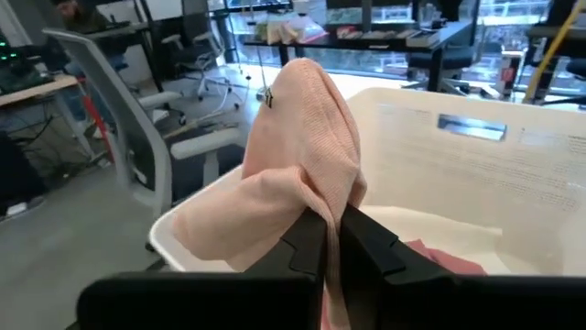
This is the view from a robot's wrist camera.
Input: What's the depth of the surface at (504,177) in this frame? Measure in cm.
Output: 36.9 cm
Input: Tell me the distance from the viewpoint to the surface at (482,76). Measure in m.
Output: 2.440 m
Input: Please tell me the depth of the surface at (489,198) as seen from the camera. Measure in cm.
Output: 38.7 cm
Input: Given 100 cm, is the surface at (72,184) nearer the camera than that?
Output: No
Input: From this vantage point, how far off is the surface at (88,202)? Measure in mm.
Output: 2129 mm
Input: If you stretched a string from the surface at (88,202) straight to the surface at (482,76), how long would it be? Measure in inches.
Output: 127.1 in
